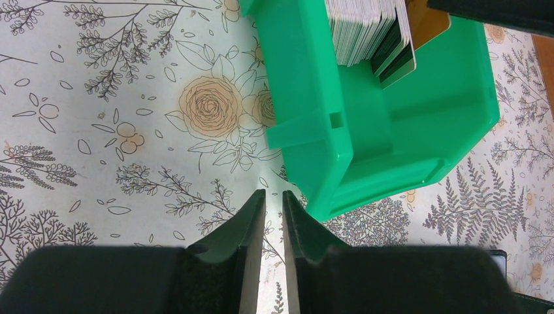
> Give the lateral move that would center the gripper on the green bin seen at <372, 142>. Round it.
right: 8 cm
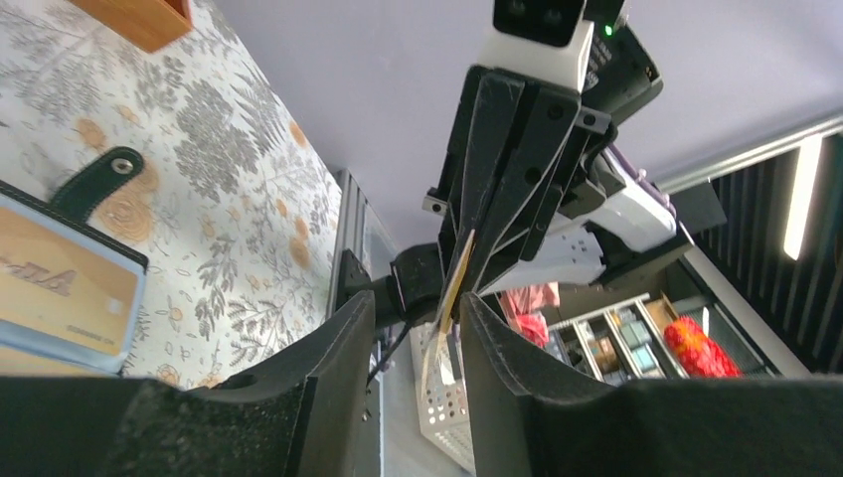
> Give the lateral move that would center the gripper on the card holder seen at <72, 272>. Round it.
left: 18 cm
